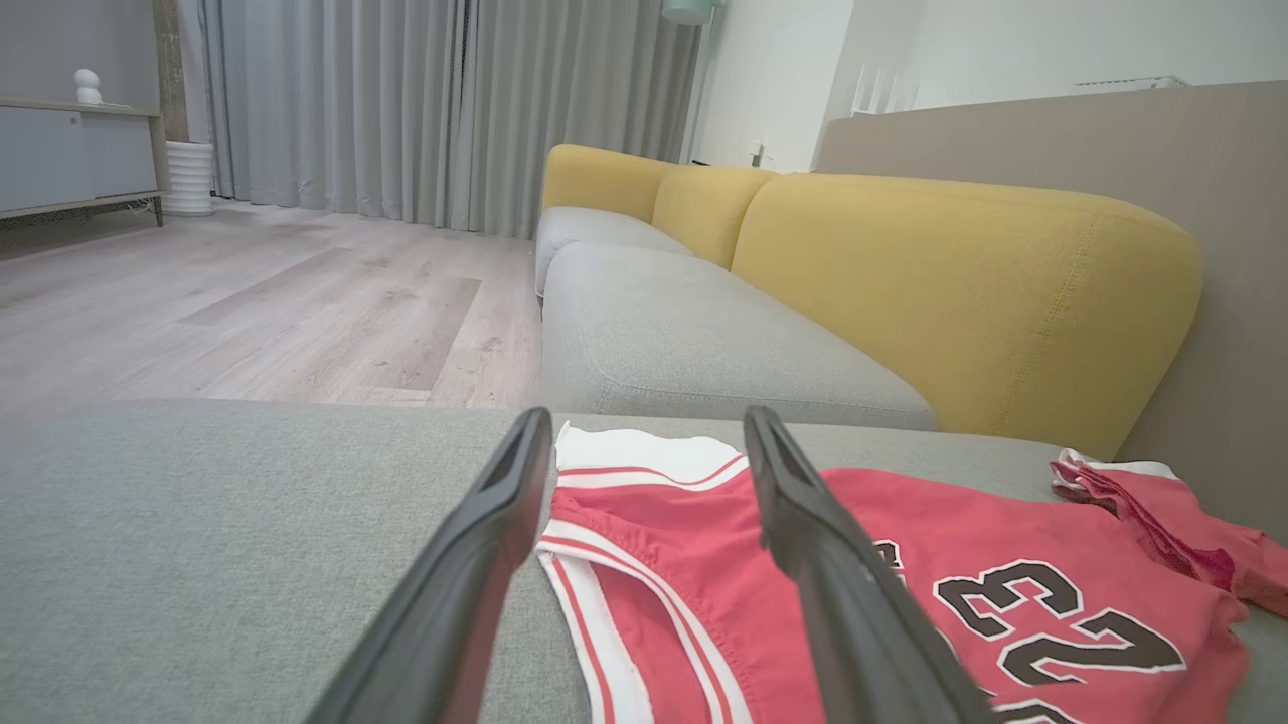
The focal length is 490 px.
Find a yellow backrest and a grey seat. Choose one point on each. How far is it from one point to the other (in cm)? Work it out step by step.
Yellow backrest: pixel (1012, 293), depth ~ 70.2 cm
Grey seat: pixel (672, 343), depth ~ 70.7 cm
Gap in the image plane ~ 49.9 cm
Depth gap = 70.7 - 70.2 = 0.5 cm
Straight-line distance = sqrt(gap in the image plane**2 + depth gap**2) = sqrt(49.9**2 + 0.5**2) = 49.9 cm
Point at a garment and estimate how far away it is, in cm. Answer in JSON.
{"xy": [1089, 637], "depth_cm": 23.6}
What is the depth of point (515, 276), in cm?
240.7
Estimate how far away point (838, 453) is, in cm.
43.5
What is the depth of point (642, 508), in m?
0.282
